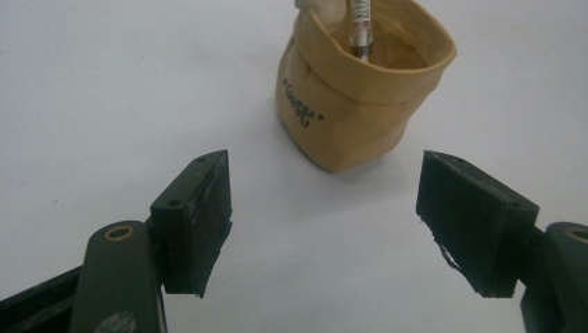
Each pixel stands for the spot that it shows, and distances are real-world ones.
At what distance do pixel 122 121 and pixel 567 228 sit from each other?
20.3 centimetres

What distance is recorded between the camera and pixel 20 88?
18.2cm

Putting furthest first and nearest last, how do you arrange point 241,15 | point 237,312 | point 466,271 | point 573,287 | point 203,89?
1. point 241,15
2. point 203,89
3. point 237,312
4. point 466,271
5. point 573,287

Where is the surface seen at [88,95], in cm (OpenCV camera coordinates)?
(-12.9, -4.5, 18.7)

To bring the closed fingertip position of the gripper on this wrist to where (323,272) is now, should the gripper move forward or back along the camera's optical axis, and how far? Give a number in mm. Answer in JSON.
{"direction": "forward", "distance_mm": 33}

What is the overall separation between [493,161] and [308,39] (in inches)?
6.33

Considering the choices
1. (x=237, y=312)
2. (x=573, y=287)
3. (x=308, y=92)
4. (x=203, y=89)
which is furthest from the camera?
(x=203, y=89)

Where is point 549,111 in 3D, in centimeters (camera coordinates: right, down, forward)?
(22.1, -4.8, 25.8)

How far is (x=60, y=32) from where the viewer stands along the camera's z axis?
8.53 inches

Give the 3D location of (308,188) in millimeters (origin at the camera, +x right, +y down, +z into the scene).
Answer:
(8, 12, 173)

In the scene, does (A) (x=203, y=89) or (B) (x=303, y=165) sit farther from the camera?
(A) (x=203, y=89)

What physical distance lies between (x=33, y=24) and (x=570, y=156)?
0.41 m

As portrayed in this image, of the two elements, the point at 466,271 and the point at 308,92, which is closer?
the point at 466,271

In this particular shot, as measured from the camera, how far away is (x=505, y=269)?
7.1cm

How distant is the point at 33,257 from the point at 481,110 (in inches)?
11.84

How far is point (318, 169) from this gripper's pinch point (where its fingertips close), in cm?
6.8

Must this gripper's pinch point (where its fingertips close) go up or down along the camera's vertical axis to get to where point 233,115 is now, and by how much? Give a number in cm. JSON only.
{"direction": "up", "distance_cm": 4.1}

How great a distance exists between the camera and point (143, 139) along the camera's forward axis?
17.5cm

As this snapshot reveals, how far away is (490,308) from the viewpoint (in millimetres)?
148

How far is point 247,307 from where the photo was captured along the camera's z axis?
0.433 ft

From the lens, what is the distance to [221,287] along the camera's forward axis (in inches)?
5.30

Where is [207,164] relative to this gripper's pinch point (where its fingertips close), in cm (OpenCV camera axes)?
(-3.5, -0.8, -2.5)

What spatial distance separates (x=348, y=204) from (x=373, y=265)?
0.04m

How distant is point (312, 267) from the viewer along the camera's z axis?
0.15m

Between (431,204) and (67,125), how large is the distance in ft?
0.64

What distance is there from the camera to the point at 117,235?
69mm
